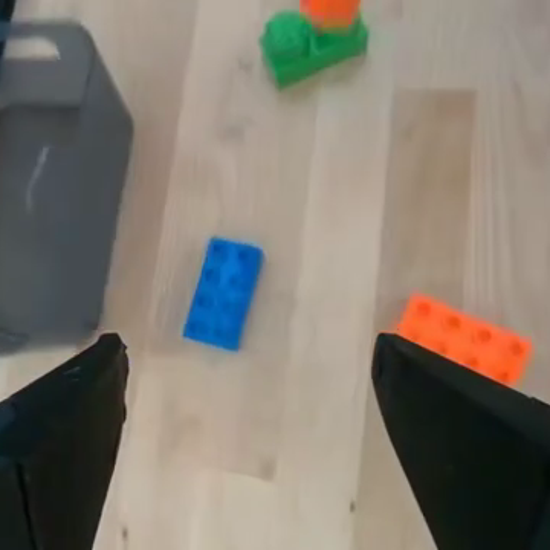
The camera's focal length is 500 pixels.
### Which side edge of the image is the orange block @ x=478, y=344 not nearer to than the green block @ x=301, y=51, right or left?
left

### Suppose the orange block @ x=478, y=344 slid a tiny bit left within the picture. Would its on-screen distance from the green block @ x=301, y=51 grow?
no

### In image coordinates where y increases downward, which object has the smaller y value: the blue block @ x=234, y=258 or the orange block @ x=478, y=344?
the blue block

